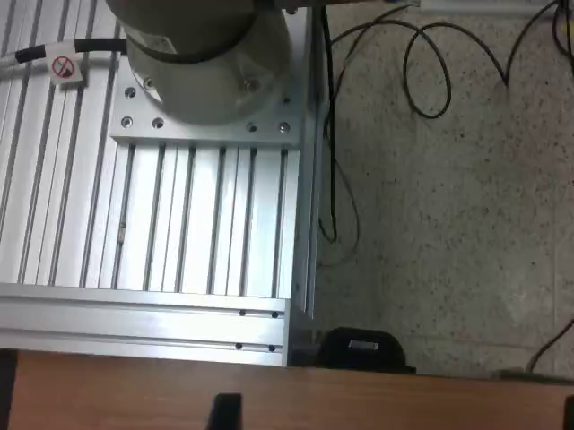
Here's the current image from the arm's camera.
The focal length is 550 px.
The camera is separated from the spot at (440, 152) by 4.3 feet.
In this image, the spot at (565, 104) is behind the spot at (82, 151) by roughly 2.6 feet.
Taking depth into account, the spot at (496, 313) and the spot at (408, 368) are 1.6 feet apart.
As the crow flies, the spot at (363, 38) to the spot at (565, 104) is 1.7 feet.
The distance separating the spot at (440, 152) and the spot at (82, 151) is roughly 3.2 feet.
